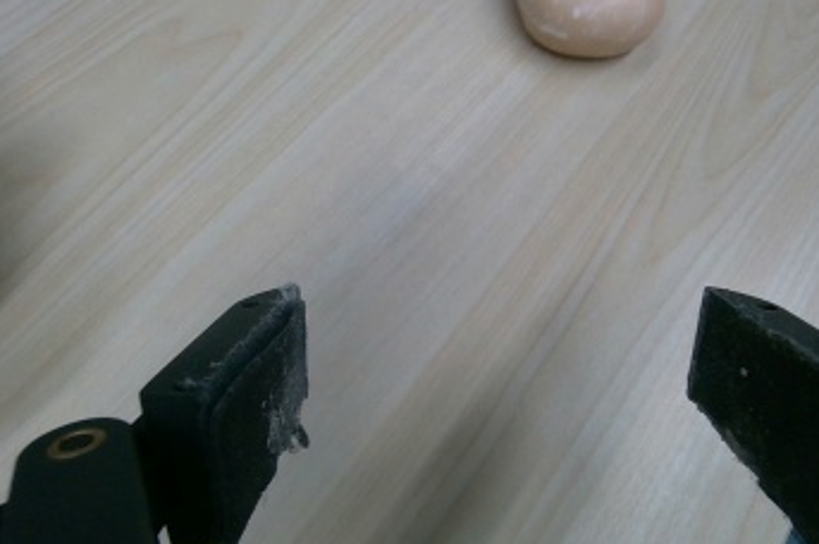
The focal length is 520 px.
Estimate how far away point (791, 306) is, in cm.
15.9
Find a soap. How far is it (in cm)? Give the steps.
Position in the image: (579, 27)
Edges: (526, 27), (655, 27)
Size in pixels = 655 − 526 = 129 px
Physical size ≈ 4.6 cm
Depth = focal length × physical size ÷ size in pixels = 520 × 4.6 ÷ 129 = 18.5 cm
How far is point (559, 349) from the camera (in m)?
0.150
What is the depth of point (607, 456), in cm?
14.0
